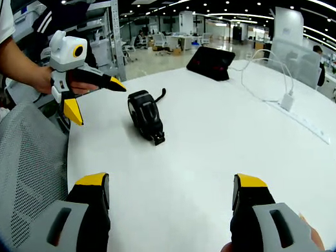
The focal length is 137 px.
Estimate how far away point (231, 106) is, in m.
0.367
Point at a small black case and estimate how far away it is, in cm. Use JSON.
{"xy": [145, 114], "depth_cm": 25.0}
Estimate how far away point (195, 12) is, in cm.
479.6
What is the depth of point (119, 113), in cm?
36.2
